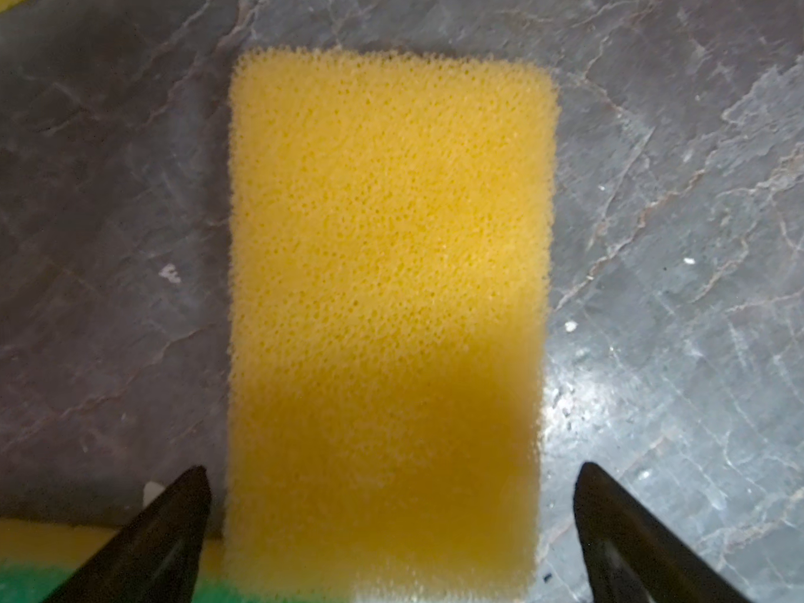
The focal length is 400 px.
Question: How long is a straight line from the fingertips to the thick yellow sponge located at [433, 522]?
Answer: around 1.2 centimeters

